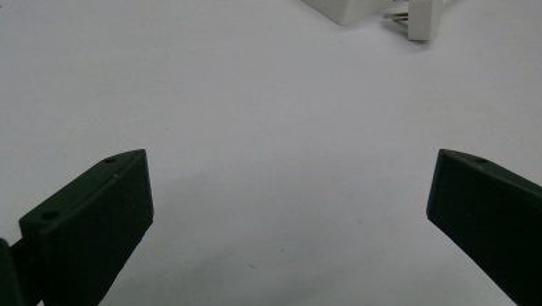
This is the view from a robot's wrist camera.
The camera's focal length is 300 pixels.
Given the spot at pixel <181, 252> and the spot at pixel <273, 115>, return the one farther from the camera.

the spot at pixel <273, 115>

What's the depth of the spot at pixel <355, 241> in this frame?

13.1 cm

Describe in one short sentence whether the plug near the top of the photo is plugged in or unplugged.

The plug is unplugged, with its prongs exposed.

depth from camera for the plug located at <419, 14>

21.4 cm

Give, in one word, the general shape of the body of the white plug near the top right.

Rectangular

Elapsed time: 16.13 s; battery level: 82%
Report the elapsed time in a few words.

16.13 s

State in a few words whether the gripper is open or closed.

The gripper is open

